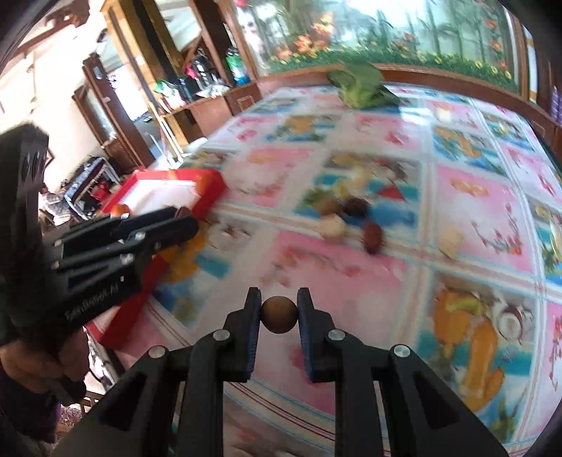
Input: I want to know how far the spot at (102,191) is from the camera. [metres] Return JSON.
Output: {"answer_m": 2.920}
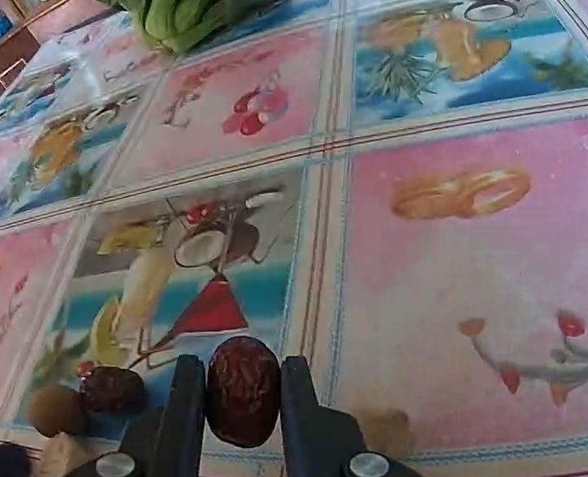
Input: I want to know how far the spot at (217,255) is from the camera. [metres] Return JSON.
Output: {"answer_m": 0.210}
